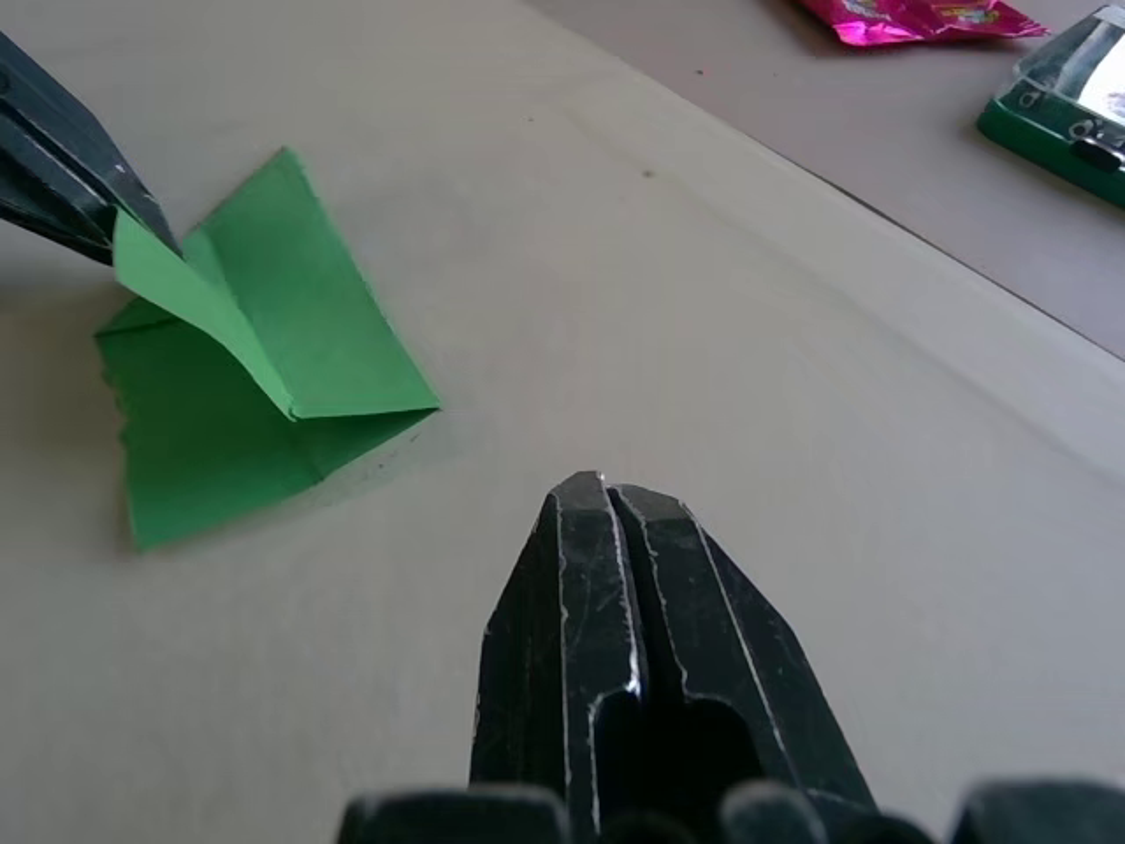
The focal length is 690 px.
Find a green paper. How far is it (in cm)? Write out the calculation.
Pixel: (252, 308)
Edge pixels: (117, 389), (368, 292)
Size in pixels = sqrt((368 - 117)^2 + (389 - 292)^2) = 269 px
True size: about 6.7 cm
Depth = focal length * true size / size in pixels = 690 * 6.7 / 269 = 17.2 cm
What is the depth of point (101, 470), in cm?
15.4
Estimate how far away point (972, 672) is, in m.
0.14
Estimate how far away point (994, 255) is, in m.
0.23
